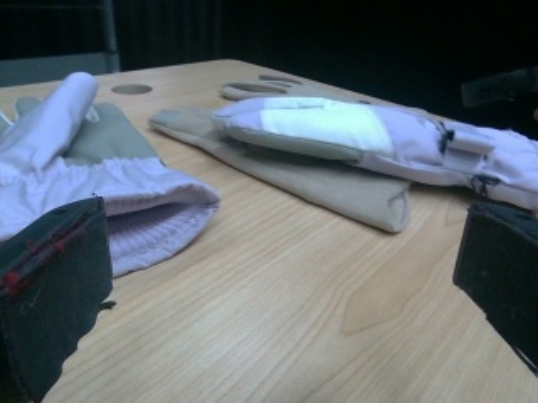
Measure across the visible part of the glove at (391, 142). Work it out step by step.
Physical span ~ 4.9 cm
Edge pixels: (384, 172), (399, 109)
Apparent span = sqrt((399 - 384)**2 + (172 - 109)**2) = 65 px
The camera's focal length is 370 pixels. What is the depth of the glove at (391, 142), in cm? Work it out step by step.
Depth = focal length * physical span / apparent span = 370 * 4.9 / 65 = 27.9 cm
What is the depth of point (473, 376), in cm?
14.6
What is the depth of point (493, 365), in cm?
15.2
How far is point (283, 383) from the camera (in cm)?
13.9
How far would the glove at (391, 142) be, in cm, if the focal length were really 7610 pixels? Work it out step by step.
Depth = focal length * physical span / apparent span = 7610 * 4.9 / 65 = 573.7 cm
